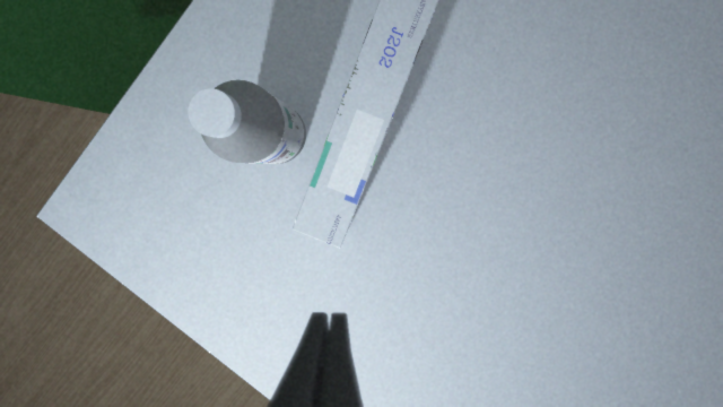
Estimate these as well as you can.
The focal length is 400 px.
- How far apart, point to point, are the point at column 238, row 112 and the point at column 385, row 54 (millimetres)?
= 119
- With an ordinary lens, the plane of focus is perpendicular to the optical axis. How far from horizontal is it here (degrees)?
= 6
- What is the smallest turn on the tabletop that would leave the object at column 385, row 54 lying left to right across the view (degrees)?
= 68
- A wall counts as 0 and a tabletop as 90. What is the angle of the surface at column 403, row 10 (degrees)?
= 90
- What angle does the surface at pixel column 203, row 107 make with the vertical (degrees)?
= 90
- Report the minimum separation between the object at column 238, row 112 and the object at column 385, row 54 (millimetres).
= 35
